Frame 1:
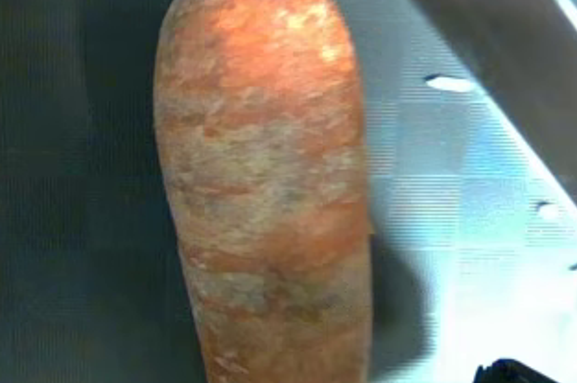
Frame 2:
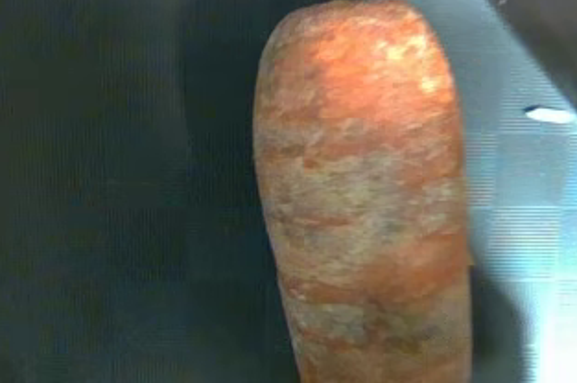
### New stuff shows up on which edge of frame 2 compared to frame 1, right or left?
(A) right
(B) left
B

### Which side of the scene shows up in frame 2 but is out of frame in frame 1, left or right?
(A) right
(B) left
B

